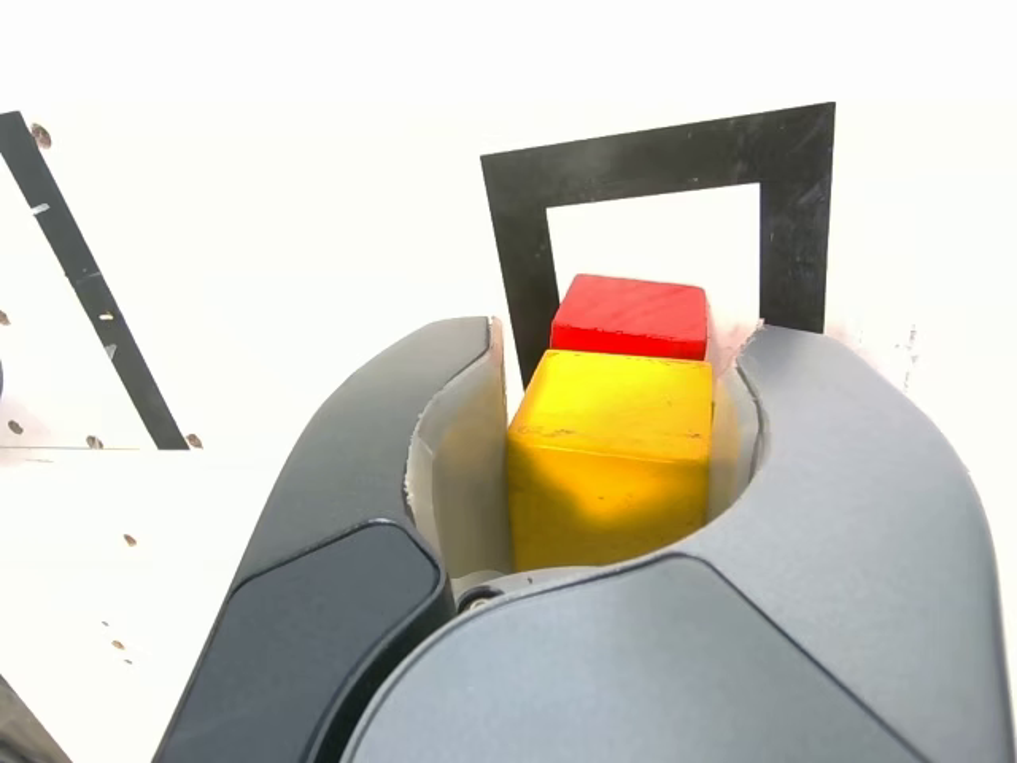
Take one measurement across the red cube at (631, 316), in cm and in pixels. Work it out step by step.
Physical size ≈ 4.1 cm
Edges: (557, 310), (707, 323)
Apparent size = √((707 - 557)² + (323 - 310)²) = 151 px
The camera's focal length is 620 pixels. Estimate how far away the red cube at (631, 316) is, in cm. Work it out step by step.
Depth = focal length · physical size / apparent size = 620 · 4.1 / 151 = 16.8 cm
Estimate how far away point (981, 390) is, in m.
0.183
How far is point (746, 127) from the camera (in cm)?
16.6
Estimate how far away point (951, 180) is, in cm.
15.9
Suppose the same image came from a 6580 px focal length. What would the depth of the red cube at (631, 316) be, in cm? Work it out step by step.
Depth = focal length · physical size / apparent size = 6580 · 4.1 / 151 = 178.7 cm
